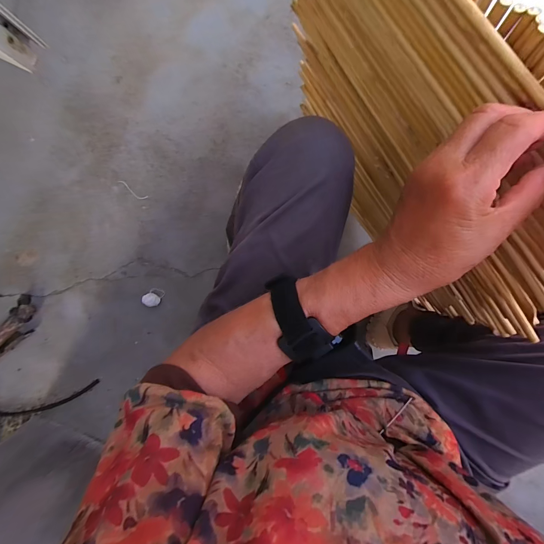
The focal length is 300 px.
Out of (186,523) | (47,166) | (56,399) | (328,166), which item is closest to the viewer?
(186,523)

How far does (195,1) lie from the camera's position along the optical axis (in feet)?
2.09

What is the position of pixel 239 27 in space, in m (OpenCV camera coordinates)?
(-0.071, -0.529, 0.652)

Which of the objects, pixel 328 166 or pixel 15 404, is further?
pixel 15 404

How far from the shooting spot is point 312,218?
0.29 meters

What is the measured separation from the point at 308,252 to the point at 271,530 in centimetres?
21.7

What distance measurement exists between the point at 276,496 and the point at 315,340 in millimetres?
101

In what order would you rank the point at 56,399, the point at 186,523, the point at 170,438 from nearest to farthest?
the point at 186,523, the point at 170,438, the point at 56,399

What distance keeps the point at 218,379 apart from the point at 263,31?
2.423 feet

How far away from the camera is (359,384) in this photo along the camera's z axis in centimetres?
32.0

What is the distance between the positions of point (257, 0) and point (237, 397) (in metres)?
0.79

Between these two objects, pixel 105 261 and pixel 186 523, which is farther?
pixel 105 261

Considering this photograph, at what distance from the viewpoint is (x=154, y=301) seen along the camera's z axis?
2.316ft

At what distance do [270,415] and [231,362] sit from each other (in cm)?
9.8

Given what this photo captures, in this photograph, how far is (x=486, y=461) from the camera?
353mm

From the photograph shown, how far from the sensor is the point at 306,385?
0.31m

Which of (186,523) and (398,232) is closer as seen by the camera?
(186,523)

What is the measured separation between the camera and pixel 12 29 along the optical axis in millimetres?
465

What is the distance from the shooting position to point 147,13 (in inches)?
24.53

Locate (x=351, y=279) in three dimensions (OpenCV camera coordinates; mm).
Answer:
(58, 6, 221)

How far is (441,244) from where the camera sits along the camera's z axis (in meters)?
0.18

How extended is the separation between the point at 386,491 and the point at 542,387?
10.68 inches

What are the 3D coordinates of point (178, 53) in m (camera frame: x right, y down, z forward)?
(-0.198, -0.460, 0.636)
